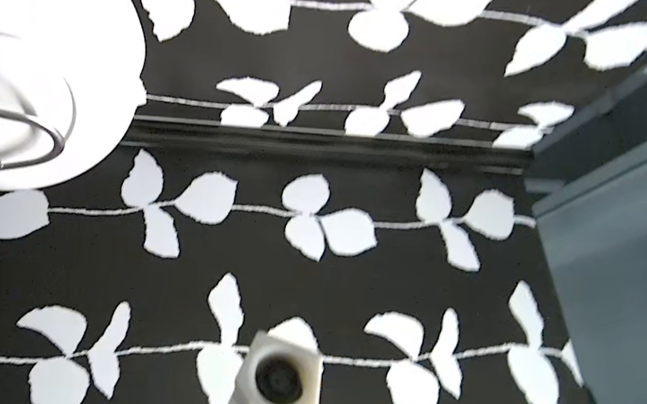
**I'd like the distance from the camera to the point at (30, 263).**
26.4 inches

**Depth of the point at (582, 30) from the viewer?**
30.6 inches

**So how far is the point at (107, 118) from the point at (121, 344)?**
16.7 inches

